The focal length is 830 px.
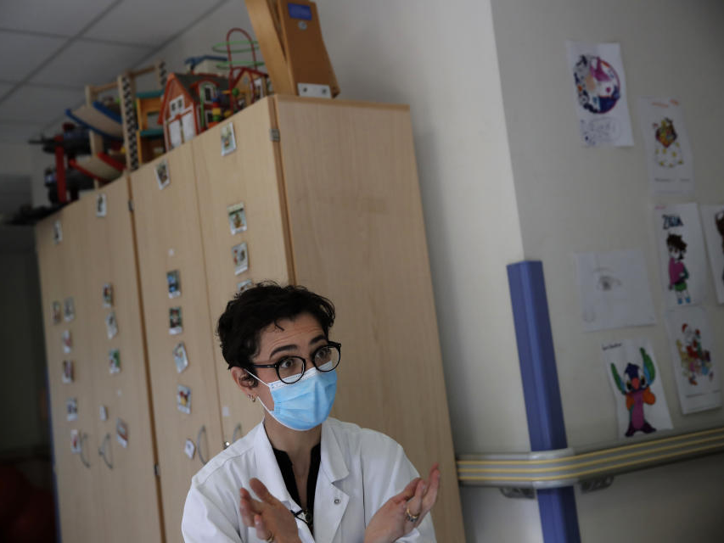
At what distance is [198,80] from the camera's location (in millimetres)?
3089

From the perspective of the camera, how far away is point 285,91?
2705mm

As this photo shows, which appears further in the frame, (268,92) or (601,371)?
(268,92)

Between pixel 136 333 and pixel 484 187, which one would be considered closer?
pixel 484 187

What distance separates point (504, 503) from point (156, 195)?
1684mm

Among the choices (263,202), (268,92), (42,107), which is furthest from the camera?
(42,107)

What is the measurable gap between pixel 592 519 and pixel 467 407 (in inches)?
20.0

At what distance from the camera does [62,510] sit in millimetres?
4071

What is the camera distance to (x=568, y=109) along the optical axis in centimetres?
265

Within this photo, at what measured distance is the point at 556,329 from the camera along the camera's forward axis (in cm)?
249

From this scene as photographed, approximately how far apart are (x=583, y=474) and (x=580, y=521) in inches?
7.9

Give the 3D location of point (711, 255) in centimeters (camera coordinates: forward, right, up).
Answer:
(288, 121, 5)

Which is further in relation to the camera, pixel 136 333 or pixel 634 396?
pixel 136 333

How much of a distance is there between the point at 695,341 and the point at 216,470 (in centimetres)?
170

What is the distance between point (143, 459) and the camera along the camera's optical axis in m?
3.31

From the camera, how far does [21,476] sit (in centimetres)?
711

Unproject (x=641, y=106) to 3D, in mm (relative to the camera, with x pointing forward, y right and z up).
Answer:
(2794, 935, 553)

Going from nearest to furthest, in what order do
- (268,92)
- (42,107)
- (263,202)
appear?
(263,202) < (268,92) < (42,107)

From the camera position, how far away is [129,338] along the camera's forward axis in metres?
3.39

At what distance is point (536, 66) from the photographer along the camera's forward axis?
103 inches

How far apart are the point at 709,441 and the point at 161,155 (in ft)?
7.44

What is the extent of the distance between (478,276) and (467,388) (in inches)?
14.6

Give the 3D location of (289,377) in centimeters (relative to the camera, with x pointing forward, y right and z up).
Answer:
(189, -17, -24)
